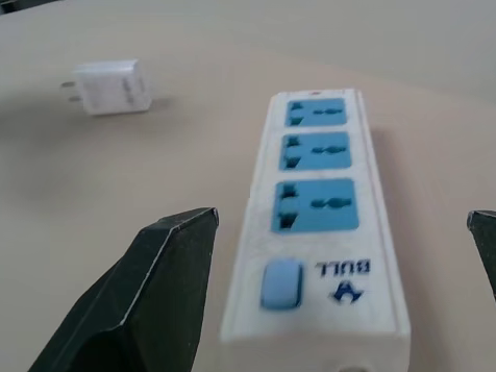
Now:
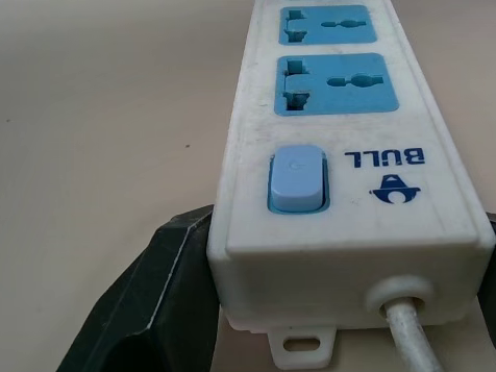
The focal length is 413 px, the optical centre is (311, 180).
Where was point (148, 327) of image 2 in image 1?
on the gripper
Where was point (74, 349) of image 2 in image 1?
on the gripper
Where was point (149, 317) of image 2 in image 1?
on the gripper
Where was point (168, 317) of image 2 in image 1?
on the gripper
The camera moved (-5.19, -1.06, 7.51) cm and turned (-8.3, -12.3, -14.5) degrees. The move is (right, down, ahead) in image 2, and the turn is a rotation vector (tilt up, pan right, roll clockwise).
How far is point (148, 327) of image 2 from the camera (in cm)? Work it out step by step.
Match in image 1: it moves with the camera, so can't triangulate
Depth by eye ~ 5.8 cm
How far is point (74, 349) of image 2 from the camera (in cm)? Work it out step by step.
Match in image 1: it moves with the camera, so can't triangulate
Depth by eye ~ 5.8 cm
